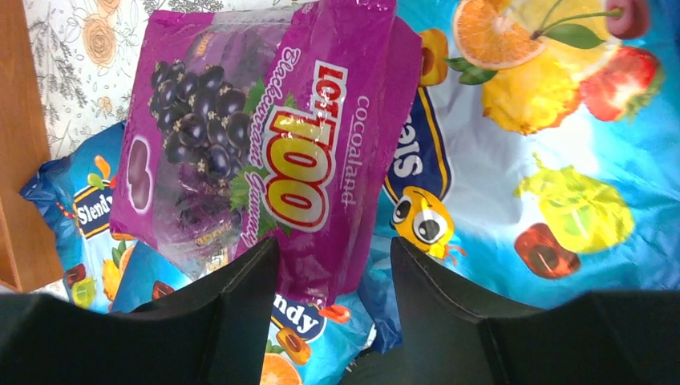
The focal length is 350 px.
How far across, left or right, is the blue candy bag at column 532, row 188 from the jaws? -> Right: 0.085 meters.
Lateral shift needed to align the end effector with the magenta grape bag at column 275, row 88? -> Left: 0.025 meters.
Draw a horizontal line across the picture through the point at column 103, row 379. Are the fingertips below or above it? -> Above.
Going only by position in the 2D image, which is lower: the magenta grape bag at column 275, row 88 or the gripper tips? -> The gripper tips.
